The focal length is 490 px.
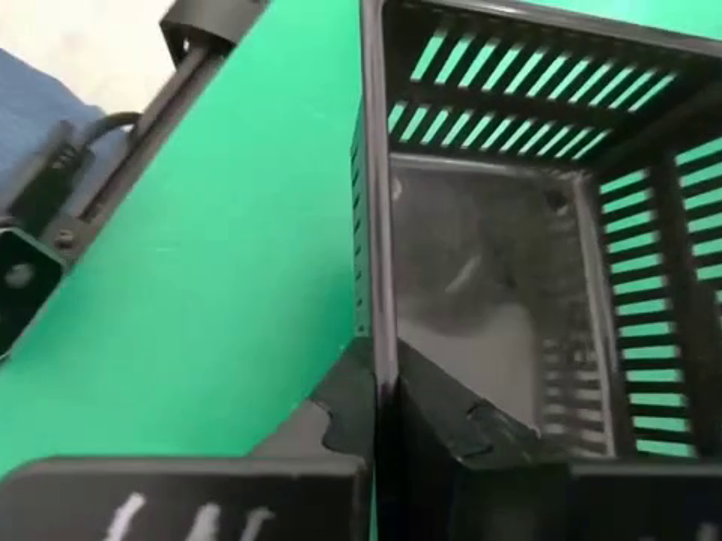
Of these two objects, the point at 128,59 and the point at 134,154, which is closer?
the point at 134,154

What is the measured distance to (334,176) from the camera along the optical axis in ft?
0.667

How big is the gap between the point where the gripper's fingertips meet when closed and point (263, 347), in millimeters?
81

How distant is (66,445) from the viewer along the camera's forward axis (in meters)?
0.161

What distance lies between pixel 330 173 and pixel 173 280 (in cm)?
7.6

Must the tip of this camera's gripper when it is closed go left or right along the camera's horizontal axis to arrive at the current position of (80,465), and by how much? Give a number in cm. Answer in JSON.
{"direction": "left", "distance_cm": 2.3}

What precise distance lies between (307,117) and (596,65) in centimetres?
11.2

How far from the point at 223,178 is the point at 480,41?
111 mm

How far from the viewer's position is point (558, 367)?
0.176m

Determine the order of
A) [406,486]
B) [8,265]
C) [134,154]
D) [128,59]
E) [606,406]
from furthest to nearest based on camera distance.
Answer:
[128,59] → [134,154] → [606,406] → [8,265] → [406,486]

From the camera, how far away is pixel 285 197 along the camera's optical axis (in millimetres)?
198

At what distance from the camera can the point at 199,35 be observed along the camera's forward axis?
8.67 inches

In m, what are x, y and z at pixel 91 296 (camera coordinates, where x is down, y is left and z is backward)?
(0.010, 0.101, -0.176)

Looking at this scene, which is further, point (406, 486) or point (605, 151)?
point (605, 151)

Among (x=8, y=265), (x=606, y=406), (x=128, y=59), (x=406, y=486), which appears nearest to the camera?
(x=406, y=486)

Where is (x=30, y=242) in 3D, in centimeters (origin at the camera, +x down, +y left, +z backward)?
(-0.9, 10.8, -15.2)

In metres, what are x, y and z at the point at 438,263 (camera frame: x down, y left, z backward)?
(-0.002, -0.027, -0.173)

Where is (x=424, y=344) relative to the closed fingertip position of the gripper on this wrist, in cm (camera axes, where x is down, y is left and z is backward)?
(0.6, -1.8, -5.5)

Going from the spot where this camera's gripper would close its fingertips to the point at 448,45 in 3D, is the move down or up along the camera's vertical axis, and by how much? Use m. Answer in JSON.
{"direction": "up", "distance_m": 0.081}

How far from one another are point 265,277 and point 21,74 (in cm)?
40.5

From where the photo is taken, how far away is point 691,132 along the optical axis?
16.0 centimetres

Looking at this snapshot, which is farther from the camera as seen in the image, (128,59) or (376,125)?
(128,59)

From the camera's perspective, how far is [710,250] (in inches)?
6.04

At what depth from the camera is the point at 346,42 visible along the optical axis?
0.735ft

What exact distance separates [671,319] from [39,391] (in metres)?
0.216

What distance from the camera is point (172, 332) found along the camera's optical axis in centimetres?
17.6

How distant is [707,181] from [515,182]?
0.058 m
